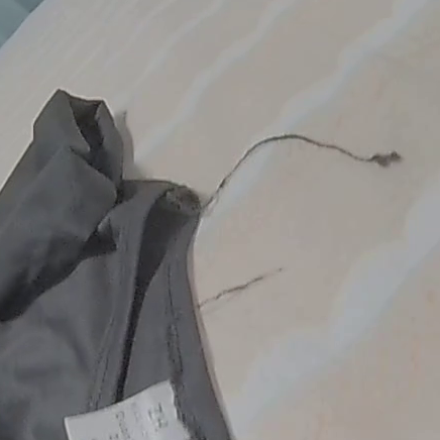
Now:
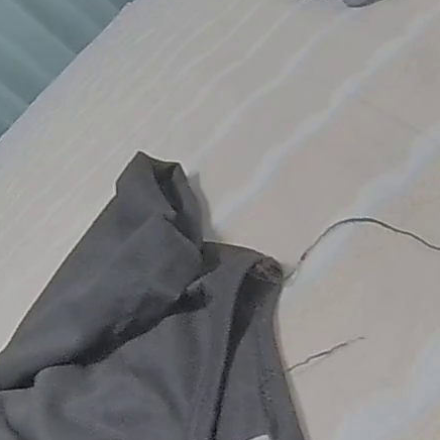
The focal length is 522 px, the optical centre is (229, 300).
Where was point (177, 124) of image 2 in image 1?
[111, 65]
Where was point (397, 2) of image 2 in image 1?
out of view
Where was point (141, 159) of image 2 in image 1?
[60, 97]
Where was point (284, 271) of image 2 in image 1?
[200, 201]
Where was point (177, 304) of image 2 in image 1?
[88, 245]
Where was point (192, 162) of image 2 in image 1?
[119, 101]
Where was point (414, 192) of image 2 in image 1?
[342, 103]
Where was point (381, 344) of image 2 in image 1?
[300, 272]
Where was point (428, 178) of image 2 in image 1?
[358, 87]
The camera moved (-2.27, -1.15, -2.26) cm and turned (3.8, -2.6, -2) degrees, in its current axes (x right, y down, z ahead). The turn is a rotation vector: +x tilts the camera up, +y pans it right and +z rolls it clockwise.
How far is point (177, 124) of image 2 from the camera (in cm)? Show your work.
In image 1: (111, 65)
Lens distortion: too large to triangulate
Depth ≈ 38.2 cm
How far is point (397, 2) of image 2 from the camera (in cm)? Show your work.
In image 1: out of view, so can't triangulate
Depth ≈ 27.1 cm
